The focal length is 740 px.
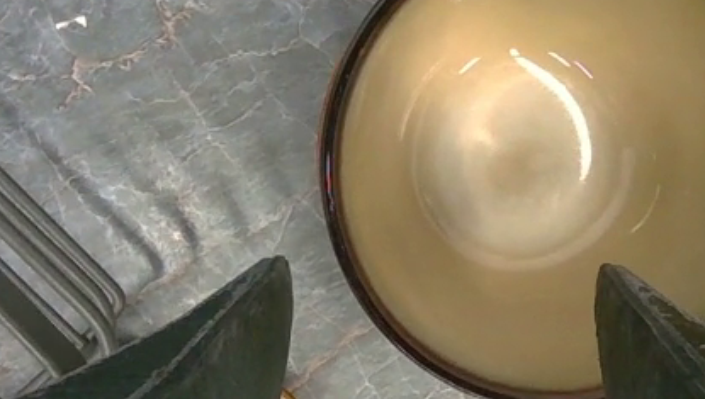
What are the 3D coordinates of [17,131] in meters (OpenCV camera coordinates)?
(-0.100, -0.021, 0.238)

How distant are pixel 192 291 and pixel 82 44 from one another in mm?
83

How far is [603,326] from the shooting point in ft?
0.439

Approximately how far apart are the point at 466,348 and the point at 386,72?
6.7cm

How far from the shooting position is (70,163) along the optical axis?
24.0cm

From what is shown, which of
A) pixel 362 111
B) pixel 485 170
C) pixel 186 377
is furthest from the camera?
pixel 485 170

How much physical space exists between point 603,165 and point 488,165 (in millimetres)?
35

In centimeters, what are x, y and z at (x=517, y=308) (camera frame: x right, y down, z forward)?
(4.4, 2.9, 19.2)

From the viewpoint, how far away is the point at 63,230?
0.794 feet

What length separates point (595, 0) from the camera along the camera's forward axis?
0.173 m

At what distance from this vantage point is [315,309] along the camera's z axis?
245mm

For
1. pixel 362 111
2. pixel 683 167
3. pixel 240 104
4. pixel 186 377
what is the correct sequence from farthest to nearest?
1. pixel 240 104
2. pixel 683 167
3. pixel 362 111
4. pixel 186 377

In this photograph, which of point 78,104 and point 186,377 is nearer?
point 186,377

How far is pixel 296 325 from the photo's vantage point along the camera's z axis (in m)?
0.245

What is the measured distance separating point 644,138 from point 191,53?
0.456 ft

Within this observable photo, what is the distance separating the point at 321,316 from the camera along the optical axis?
245 millimetres

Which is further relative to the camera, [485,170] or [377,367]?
[377,367]

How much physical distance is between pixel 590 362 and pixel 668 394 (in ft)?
0.281

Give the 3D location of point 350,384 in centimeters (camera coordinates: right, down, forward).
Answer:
(0.0, 6.2, 24.8)

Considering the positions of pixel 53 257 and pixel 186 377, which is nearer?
pixel 186 377

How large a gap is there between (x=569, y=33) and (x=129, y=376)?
140mm

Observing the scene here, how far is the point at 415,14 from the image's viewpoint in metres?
0.159

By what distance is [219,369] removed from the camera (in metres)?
0.106
